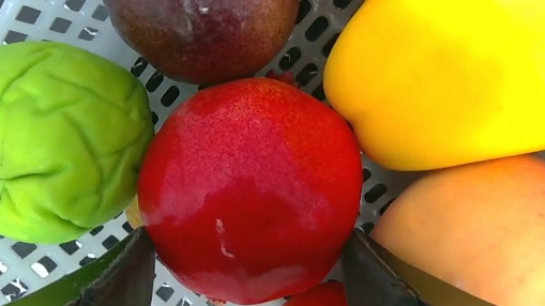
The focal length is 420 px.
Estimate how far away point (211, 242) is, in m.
0.120
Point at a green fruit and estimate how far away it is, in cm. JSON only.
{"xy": [47, 125], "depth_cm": 12.5}
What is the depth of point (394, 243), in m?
0.126
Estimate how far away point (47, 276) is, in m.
0.156
